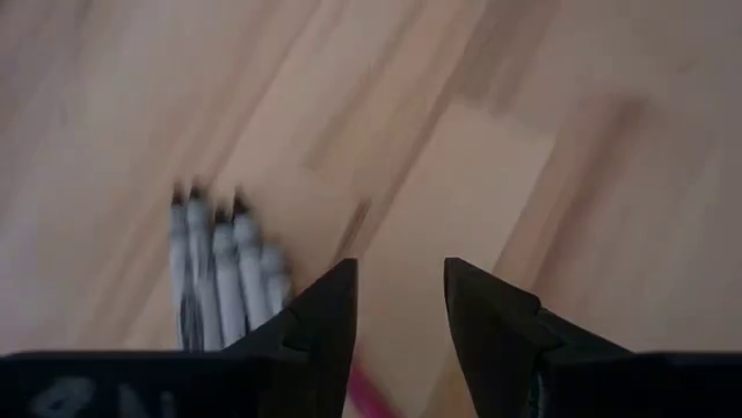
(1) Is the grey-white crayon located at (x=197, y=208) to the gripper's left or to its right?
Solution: left
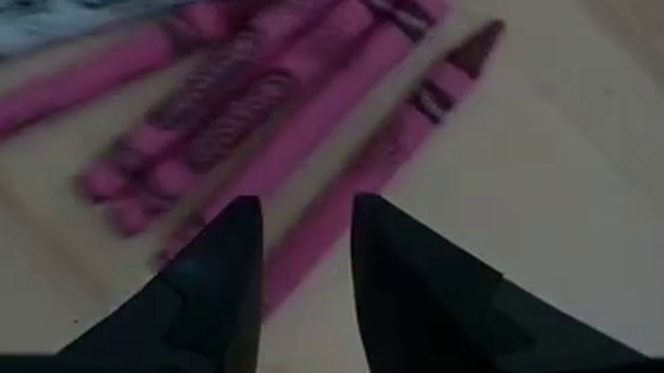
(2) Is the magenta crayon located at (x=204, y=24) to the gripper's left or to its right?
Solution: left
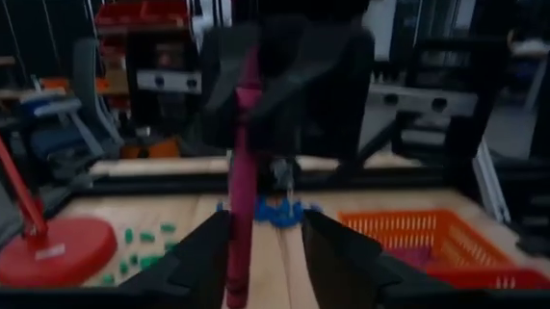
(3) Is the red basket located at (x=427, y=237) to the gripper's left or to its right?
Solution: right
